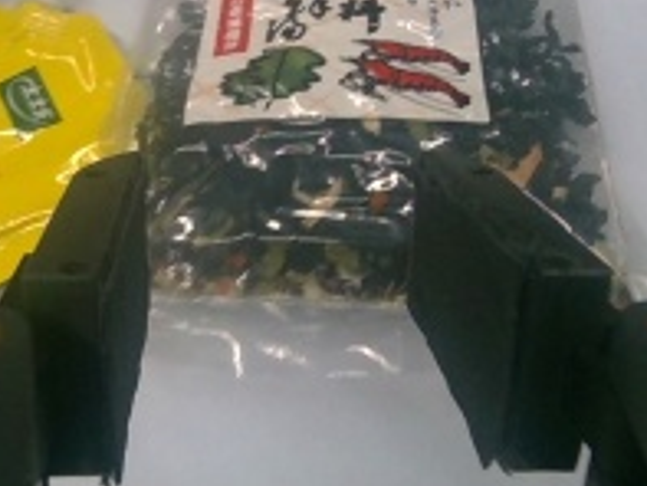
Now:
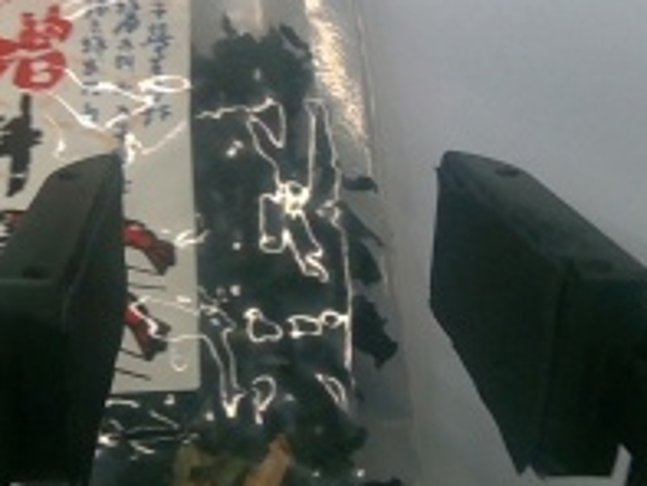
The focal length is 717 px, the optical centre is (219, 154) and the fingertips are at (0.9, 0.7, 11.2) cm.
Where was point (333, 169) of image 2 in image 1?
[556, 40]
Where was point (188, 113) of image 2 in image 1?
[472, 5]
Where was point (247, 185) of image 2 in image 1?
[506, 42]
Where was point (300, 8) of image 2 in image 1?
out of view
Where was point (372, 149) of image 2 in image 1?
[580, 33]
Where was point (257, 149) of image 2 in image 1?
[510, 27]
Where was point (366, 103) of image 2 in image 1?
[576, 12]
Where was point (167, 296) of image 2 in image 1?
[466, 84]
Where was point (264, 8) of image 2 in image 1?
out of view
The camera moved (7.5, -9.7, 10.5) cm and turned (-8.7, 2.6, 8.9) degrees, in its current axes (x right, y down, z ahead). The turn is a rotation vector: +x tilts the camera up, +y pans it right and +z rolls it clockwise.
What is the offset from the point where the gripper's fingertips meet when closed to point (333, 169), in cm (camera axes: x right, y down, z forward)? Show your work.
Same point in image 1: (556, 40)
Lens distortion: small
With the camera's turn undone = (556, 40) rotated by (8.7, -2.6, -8.9) degrees = (500, -122)
Disparity in y = -122 − 169 = -291 px
Pixels from centre = -122 − 154 = -276 px
Depth = (focal length × move down − pixels from centre × move ahead) ÷ disparity = (717 × (-9.7) − (-276) × 10.5) ÷ (-291) = (-6954.9 − (-2898)) ÷ (-291) = -4056.9 ÷ (-291) = 13.9 cm
Right of the camera = (x − centre x) × depth ÷ focal length = (333 − 219) × 13.9 ÷ 717 = 2.2 cm
Down from the camera = (y − centre y) × depth ÷ focal length = (169 − 154) × 13.9 ÷ 717 = 0.3 cm
Offset = (right, down, depth) − fingertips = (2.2, 0.3, 13.9) − (0.9, 0.7, 11.2) = (1.3, -0.4, 2.7) cm
Is that point where the fingertips would close? no
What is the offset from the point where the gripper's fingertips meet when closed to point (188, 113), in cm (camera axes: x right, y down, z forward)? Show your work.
Same point in image 1: (472, 5)
Lens distortion: small
With the camera's turn undone = (472, 5) rotated by (8.7, -2.6, -8.9) degrees = (412, -147)
Disparity in y = -147 − 113 = -260 px
Pixels from centre = -147 − 154 = -301 px
Depth = (focal length × move down − pixels from centre × move ahead) ÷ disparity = (717 × (-9.7) − (-301) × 10.5) ÷ (-260) = (-6954.9 − (-3160.5)) ÷ (-260) = -3794.4 ÷ (-260) = 14.6 cm
Right of the camera = (x − centre x) × depth ÷ focal length = (188 − 219) × 14.6 ÷ 717 = -0.6 cm
Down from the camera = (y − centre y) × depth ÷ focal length = (113 − 154) × 14.6 ÷ 717 = -0.8 cm
Offset = (right, down, depth) − fingertips = (-0.6, -0.8, 14.6) − (0.9, 0.7, 11.2) = (-1.5, -1.5, 3.4) cm
Is that point where the fingertips would close? no
